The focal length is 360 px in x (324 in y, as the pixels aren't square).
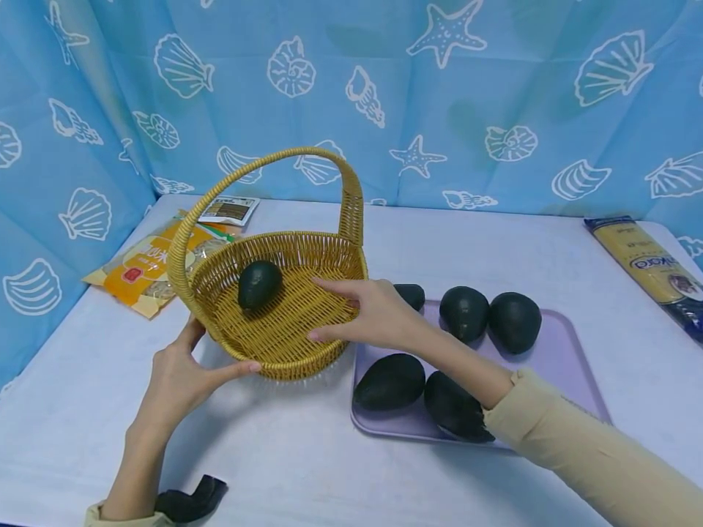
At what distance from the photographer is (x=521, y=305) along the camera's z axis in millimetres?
501

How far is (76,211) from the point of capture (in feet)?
1.81

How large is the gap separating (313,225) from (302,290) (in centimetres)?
15.1

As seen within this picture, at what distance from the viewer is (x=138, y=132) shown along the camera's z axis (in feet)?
2.15

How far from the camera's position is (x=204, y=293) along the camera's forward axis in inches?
20.70

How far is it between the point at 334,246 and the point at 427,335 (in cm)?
29.3

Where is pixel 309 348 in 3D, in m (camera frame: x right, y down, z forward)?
(-0.060, 0.131, 0.502)

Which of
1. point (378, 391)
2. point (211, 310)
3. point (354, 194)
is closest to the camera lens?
point (378, 391)

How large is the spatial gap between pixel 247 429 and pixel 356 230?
319mm

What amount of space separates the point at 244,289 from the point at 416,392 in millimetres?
274

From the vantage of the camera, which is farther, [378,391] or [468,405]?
[378,391]

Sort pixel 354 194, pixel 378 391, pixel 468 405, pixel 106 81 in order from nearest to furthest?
pixel 468 405 < pixel 378 391 < pixel 354 194 < pixel 106 81

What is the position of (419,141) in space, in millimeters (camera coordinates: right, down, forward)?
(116, -233, 634)

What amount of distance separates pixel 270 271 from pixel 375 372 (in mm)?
220

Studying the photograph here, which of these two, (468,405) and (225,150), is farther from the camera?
(225,150)

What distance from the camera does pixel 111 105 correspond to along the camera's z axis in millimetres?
626

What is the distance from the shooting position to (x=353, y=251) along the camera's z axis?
1.829 feet

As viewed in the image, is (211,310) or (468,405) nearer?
(468,405)

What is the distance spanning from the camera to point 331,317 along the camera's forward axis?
0.54 m

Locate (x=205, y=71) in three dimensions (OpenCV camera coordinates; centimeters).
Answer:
(-22.1, -32.2, 53.6)

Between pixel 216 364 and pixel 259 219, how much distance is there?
1.059 ft

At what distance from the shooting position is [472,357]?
320mm

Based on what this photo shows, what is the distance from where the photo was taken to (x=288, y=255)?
1.941 ft
